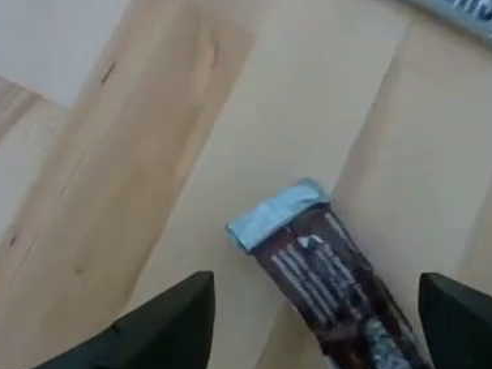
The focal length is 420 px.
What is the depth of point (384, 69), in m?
0.139
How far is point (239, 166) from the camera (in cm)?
13.4
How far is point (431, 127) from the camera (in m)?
0.138
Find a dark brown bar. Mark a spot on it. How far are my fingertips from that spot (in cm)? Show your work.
Where the fingertips would meet: pixel (319, 290), depth ≈ 11.0 cm
Dark brown bar: pixel (349, 330), depth ≈ 11.9 cm
Forward = object depth − fingertip depth = 11.9 − 11.0 = 0.9 cm
Right of the fingertips ≈ 0.9 cm
Down from the fingertips ≈ 1.3 cm
Distance = √(forward² + right² + down²) = √(0.9² + 0.9² + 1.3²) = 1.8 cm
